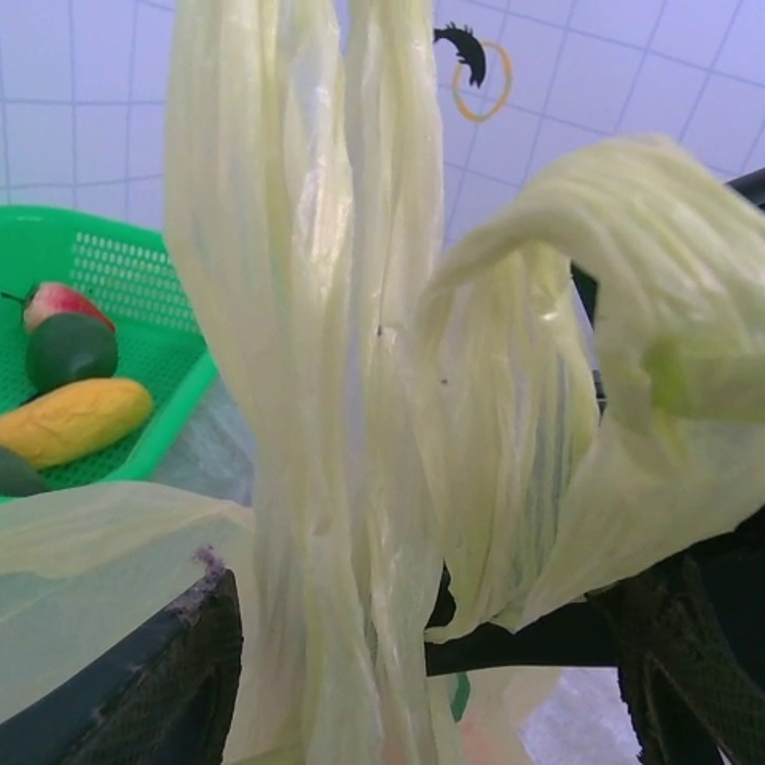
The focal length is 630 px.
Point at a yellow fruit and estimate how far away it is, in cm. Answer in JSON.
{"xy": [88, 415], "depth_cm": 43.2}
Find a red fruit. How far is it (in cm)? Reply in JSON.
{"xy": [48, 298], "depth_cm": 53.2}
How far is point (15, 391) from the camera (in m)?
0.49
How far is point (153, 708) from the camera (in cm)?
6.7
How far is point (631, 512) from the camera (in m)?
0.09
